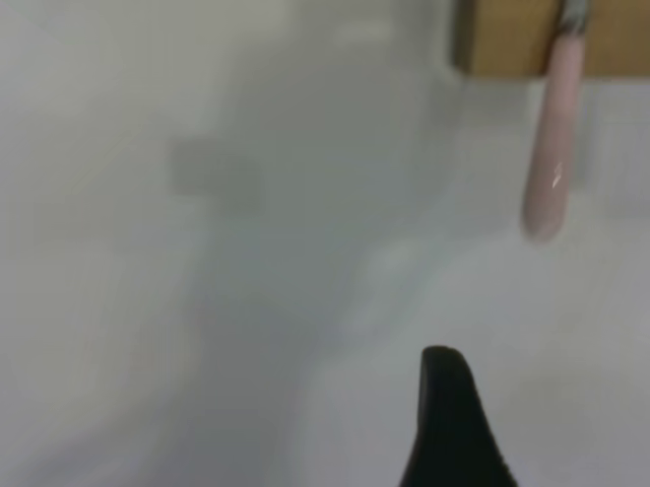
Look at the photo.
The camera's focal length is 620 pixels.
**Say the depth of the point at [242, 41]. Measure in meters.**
Around 0.247m.

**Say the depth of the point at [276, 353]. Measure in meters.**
Around 0.297m.

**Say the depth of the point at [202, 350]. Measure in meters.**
Around 0.297m.

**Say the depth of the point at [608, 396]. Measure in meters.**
Around 0.304m.

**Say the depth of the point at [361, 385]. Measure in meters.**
Around 0.303m.

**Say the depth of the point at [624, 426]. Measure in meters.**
Around 0.310m.

